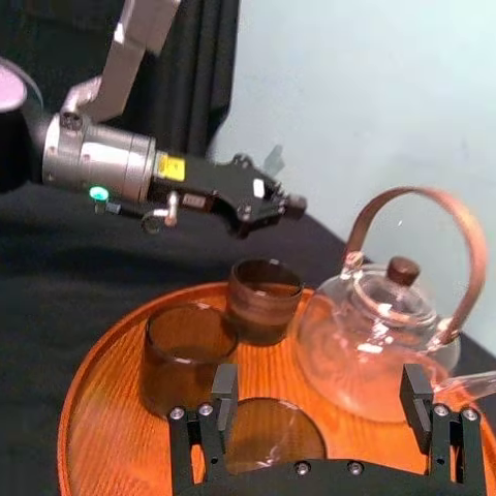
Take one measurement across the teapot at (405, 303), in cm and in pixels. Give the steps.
Real size ≈ 14.8 cm
Endpoints: (302, 318), (480, 293)
Size in pixels = √((480 − 302)² + (318 − 293)²) = 180 px
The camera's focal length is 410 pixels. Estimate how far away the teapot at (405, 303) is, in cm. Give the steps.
Distance = focal length × real size / size in pixels = 410 × 14.8 / 180 = 33.7 cm
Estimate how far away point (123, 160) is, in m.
0.322
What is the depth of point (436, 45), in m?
0.547
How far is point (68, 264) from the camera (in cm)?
43.4
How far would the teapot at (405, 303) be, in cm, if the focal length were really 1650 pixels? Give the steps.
Distance = focal length × real size / size in pixels = 1650 × 14.8 / 180 = 135.7 cm
